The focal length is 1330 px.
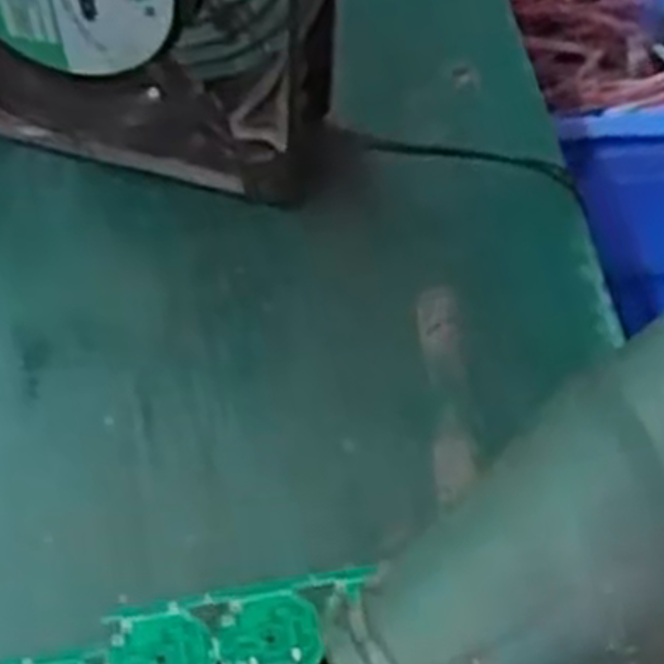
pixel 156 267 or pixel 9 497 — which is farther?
pixel 156 267

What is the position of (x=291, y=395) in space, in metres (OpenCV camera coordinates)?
(-0.010, 0.015, 0.314)

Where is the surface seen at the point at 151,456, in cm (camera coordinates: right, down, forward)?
(-4.1, 2.8, 30.3)

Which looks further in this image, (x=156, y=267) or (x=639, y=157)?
(x=639, y=157)

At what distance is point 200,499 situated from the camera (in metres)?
0.30

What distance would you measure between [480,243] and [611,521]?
185 mm

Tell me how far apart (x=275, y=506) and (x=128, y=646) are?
4.8cm

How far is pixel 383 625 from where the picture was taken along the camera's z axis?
0.18m

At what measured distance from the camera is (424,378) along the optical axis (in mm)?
317

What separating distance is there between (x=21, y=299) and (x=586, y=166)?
61.8 centimetres

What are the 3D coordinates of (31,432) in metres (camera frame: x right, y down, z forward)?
(-0.068, 0.023, 0.304)

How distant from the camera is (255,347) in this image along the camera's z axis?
1.056 ft

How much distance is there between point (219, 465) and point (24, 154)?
115mm

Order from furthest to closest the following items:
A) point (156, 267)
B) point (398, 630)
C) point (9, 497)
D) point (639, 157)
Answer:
1. point (639, 157)
2. point (156, 267)
3. point (9, 497)
4. point (398, 630)

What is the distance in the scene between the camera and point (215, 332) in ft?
1.06

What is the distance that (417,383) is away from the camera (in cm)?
31.7

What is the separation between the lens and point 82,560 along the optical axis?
282 mm

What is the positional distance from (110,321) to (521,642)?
177mm

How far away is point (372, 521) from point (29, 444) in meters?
0.08

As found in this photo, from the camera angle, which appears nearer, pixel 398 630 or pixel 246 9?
pixel 398 630

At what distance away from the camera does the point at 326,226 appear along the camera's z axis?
0.34 m

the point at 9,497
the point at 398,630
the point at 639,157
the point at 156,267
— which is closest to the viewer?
the point at 398,630

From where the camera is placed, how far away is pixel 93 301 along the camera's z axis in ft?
1.07
